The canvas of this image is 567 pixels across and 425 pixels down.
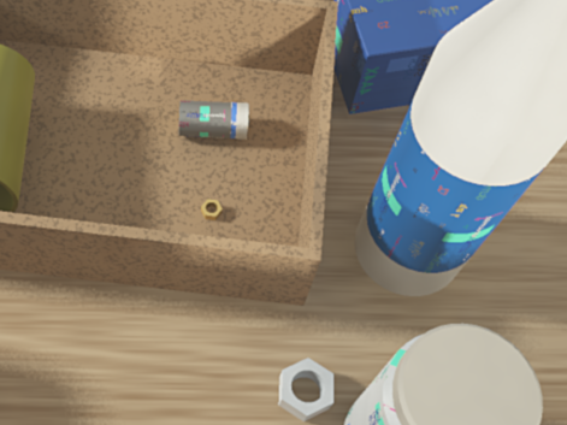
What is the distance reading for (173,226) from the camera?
51.0 cm

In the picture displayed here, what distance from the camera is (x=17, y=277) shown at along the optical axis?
483 mm

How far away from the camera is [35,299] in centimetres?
47.7

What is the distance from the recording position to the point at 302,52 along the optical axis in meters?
0.563

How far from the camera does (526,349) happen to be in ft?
1.635

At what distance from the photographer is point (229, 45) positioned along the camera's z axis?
56.1 cm

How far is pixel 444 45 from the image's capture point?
359 millimetres

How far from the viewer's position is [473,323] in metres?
0.503
